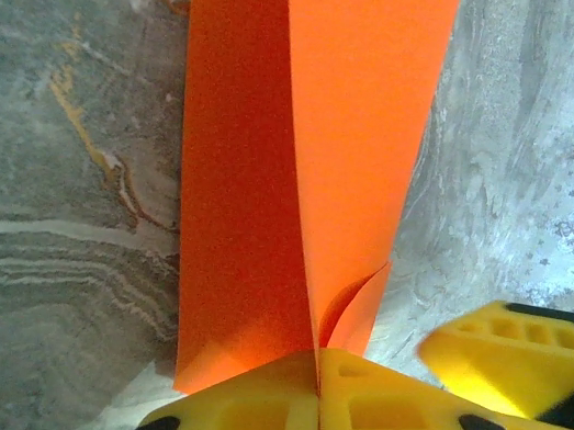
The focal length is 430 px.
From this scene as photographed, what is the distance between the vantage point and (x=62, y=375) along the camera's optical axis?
72 millimetres

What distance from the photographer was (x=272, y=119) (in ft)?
0.25

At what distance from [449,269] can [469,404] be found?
0.20 m

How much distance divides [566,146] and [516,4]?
0.35 m

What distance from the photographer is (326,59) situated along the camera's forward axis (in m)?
0.09

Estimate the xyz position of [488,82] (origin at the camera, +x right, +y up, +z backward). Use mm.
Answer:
(88, 57, -181)

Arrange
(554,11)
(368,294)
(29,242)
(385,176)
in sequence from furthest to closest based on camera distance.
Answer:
(554,11)
(368,294)
(385,176)
(29,242)

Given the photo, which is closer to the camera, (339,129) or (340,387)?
(340,387)

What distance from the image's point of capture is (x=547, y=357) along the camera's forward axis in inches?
5.71

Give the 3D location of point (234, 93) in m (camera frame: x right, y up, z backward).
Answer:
(-0.009, 0.020, -0.072)

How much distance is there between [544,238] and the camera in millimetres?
651

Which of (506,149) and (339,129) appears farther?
(506,149)

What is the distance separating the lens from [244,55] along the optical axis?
2.75 inches

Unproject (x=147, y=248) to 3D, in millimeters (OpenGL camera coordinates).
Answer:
(-24, -6, -76)

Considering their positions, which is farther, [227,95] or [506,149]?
[506,149]

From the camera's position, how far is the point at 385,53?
10.7 cm

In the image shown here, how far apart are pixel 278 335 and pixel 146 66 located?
0.06m

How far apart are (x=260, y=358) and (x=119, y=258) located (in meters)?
0.04

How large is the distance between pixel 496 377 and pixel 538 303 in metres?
0.60

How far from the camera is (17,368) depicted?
0.07 metres

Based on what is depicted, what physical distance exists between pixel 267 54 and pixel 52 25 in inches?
1.25

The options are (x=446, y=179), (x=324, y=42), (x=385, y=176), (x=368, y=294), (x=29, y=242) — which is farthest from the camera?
(x=446, y=179)

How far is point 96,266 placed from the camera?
0.228 ft
